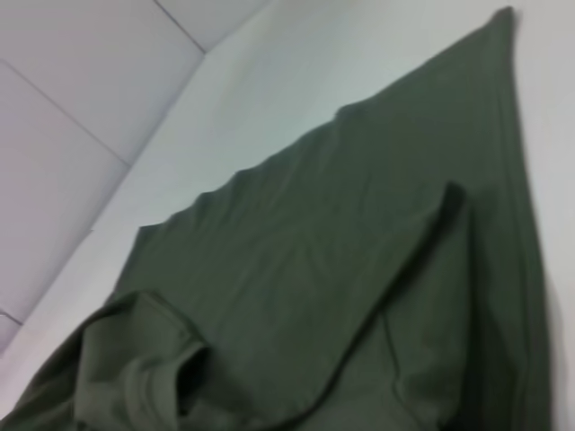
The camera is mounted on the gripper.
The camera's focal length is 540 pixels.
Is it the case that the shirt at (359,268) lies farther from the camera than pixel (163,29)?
no
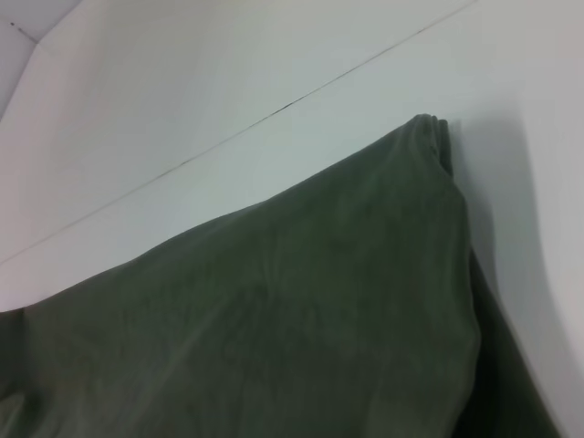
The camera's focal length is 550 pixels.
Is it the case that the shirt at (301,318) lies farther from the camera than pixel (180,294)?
no
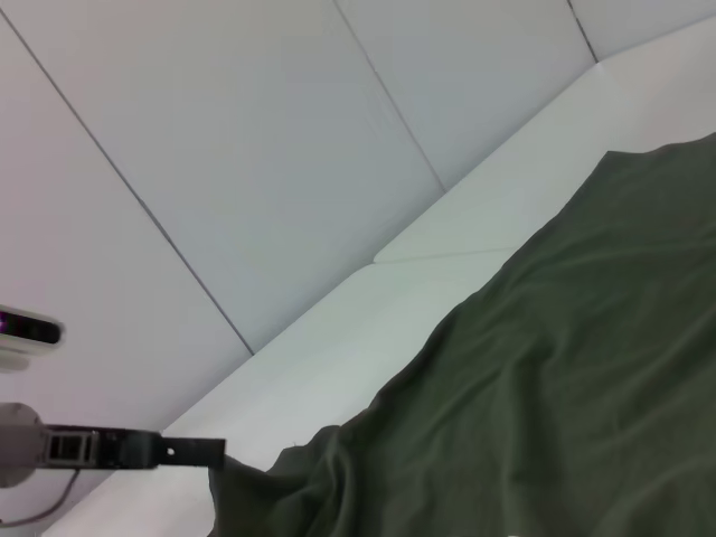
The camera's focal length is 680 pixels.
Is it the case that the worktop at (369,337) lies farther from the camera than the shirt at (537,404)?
yes
